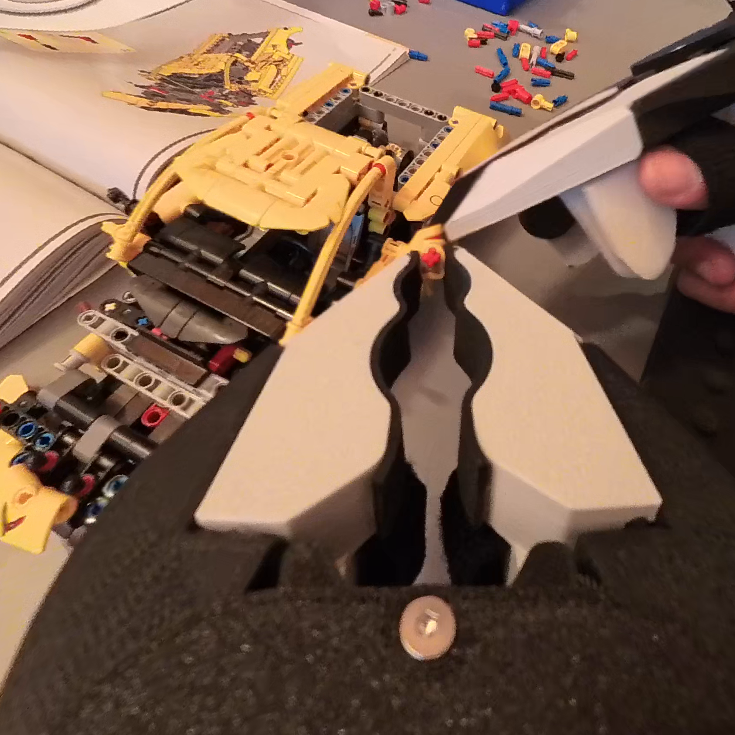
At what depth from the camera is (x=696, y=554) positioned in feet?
0.191

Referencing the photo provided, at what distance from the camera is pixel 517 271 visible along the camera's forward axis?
23.7 centimetres

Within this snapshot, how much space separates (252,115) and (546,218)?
5.22 inches

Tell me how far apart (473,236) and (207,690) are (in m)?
0.237

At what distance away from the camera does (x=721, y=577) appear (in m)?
0.056

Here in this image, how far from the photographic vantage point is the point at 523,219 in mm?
173

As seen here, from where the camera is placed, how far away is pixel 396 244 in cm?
19.5

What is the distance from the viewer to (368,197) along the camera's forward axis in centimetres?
19.6

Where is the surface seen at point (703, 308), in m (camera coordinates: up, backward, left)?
(0.029, -0.199, -0.160)

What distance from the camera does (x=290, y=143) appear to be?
190 mm

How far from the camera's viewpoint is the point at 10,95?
0.267m

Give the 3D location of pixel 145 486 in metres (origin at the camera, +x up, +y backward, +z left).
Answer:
(-0.016, -0.077, 0.030)

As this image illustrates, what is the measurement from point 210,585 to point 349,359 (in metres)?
0.043

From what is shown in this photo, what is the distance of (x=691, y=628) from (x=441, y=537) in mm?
133
